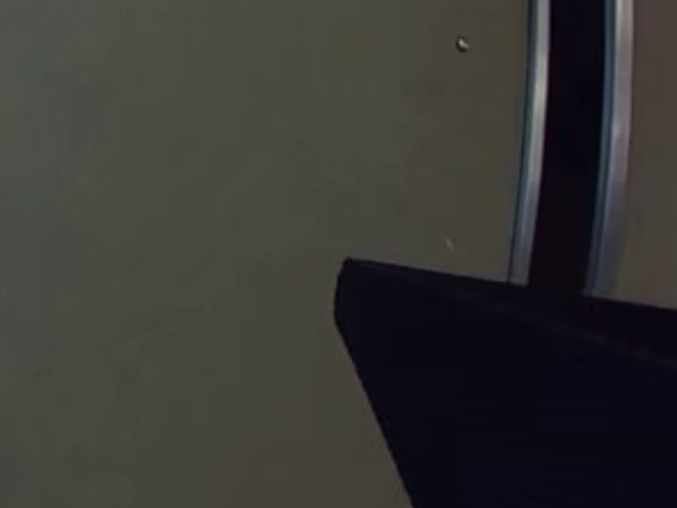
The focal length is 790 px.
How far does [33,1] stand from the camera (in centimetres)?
50.1

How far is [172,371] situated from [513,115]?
1.112ft

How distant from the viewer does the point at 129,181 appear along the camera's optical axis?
0.533 m

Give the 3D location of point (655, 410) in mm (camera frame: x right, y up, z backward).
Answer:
(27, -14, -62)

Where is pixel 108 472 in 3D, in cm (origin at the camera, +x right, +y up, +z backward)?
(-15.5, -16.2, -53.9)

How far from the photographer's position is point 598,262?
0.658 meters

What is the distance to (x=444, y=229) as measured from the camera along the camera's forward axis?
623mm

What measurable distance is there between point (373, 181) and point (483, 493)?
20.52 inches

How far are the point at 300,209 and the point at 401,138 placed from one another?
98 millimetres

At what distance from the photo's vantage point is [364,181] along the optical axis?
0.596 meters

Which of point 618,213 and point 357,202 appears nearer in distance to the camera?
point 357,202

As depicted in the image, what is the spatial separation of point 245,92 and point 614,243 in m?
0.347

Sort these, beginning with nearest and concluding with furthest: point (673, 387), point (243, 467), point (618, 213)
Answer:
point (673, 387) → point (243, 467) → point (618, 213)

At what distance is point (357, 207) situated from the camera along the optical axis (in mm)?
595

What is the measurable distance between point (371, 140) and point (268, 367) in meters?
0.184

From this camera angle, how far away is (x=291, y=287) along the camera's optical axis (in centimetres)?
58.0

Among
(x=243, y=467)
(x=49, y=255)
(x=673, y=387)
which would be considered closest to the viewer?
(x=673, y=387)

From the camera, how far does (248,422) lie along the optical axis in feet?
1.884

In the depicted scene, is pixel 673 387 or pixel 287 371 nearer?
pixel 673 387

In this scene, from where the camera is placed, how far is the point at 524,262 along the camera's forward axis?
643mm

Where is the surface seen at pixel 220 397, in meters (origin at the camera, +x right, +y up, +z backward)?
(-0.081, -0.105, -0.566)

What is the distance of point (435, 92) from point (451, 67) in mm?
26
